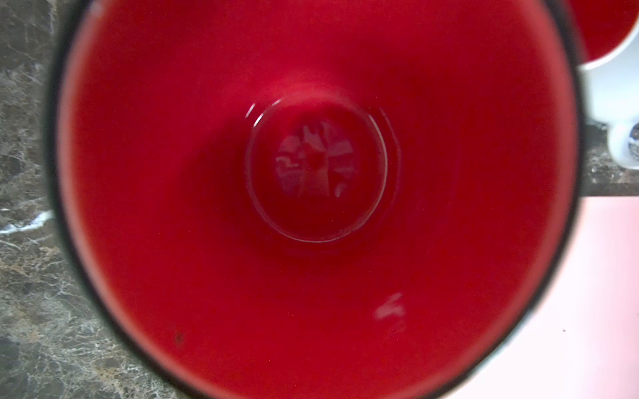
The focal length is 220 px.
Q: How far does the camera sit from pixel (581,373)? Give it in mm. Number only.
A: 224
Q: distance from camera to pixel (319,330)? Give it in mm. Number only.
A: 61
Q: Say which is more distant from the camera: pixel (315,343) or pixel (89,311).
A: pixel (89,311)
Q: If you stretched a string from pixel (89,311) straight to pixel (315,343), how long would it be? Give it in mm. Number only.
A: 241
